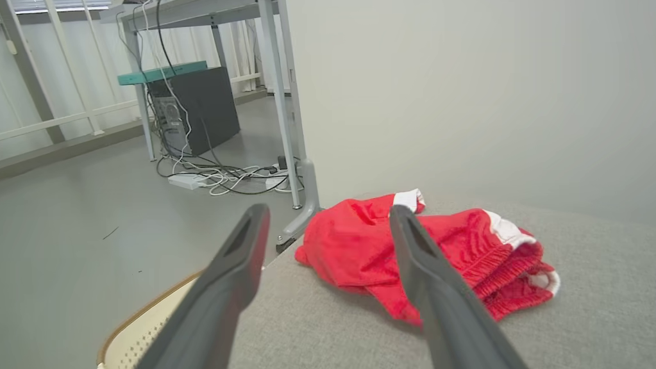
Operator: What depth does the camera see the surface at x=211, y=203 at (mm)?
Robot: 1355 mm
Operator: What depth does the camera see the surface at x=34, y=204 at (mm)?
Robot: 1645 mm
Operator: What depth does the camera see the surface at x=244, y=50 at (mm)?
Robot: 3380 mm
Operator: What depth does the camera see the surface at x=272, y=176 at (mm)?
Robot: 1414 mm
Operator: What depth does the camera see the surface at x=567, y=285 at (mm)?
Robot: 257 mm
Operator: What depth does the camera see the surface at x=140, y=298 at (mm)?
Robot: 885 mm
